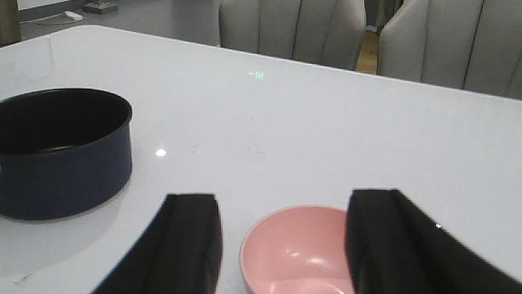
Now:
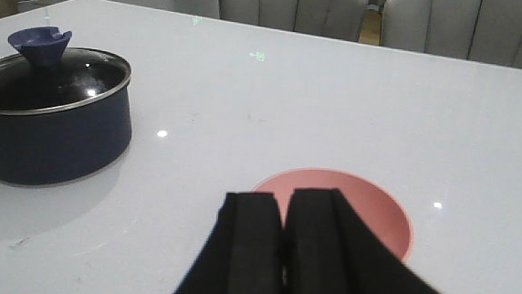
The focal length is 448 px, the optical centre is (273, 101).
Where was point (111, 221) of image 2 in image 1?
[113, 258]
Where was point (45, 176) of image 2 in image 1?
[48, 212]
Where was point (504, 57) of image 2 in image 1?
[499, 84]
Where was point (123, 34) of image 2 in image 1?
[125, 62]
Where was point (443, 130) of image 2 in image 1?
[438, 163]
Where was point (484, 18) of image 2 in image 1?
[479, 46]
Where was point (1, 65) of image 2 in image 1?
[7, 102]
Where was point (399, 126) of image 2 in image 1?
[395, 159]
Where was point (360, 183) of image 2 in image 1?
hidden
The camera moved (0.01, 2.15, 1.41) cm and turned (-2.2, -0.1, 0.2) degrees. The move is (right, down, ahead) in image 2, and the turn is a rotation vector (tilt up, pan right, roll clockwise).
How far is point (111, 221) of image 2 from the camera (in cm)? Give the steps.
Match in image 1: (113, 258)
Lens distortion: small
Corrected for the turn = (113, 258) rotated by (2.2, 0.1, -0.2) degrees = (116, 239)
Shift in y = 239 - 221 = 18 px
Pixels from centre = 239 - 101 = 138 px
Depth = (focal length × move down - pixels from centre × move ahead) / shift = (448 × 2.15 - 138 × 1.41) / 18 = (963.2 - 194.58) / 18 = 768.62 / 18 = 42.7 cm
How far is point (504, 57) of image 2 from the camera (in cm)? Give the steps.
Match in image 1: (499, 84)
Lens distortion: small
Corrected for the turn = (499, 84) rotated by (2.2, 0.1, -0.2) degrees = (500, 66)
Shift in y = 66 - 57 = 9 px, too small to triangulate
Depth ≈ 119.6 cm
